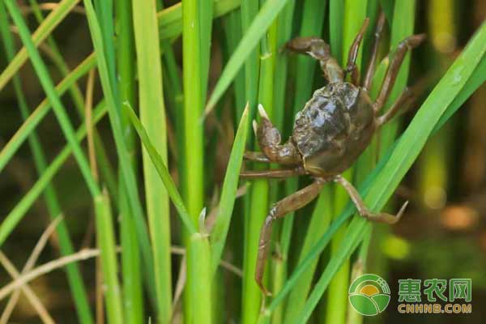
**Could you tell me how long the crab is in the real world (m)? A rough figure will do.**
Around 0.13 metres

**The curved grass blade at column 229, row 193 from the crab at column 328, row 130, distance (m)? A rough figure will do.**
Around 0.07 metres

